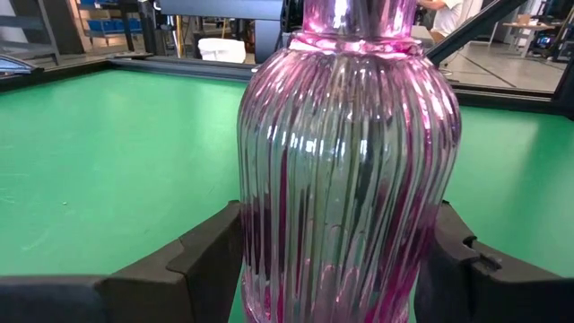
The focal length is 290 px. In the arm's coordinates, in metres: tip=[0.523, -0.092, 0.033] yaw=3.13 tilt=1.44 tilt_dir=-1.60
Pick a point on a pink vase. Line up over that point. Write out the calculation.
Pink vase: pixel (344, 170)
Going straight down, the gripper lands at: (304, 295)
Error right in the picture ≈ 0.000 m
Error up in the picture ≈ -0.029 m (measured in the arm's xy plane; from this camera angle, the point appears above the landing spot)
Picture right, in the arm's axes = (cos(yaw), sin(yaw)) = (cos(3.13), sin(3.13)) = (-1.000, 0.012)
Picture up, in the arm's axes = (-sin(yaw), cos(yaw)) = (-0.012, -1.000)
Move = error right × picture right + error up × picture up = 0.000 × (-1.000, 0.012) + (-0.029) × (-0.012, -1.000) = (0.000, 0.029) m
Goal = tip + move = (0.523, -0.092) + (0.000, 0.029) = (0.523, -0.063) m
Length of the move = √(0.000² + 0.029²) = 0.029 m
Lined up to begin with (within 0.02 m)? 0.029 ≥ 0.02, so no
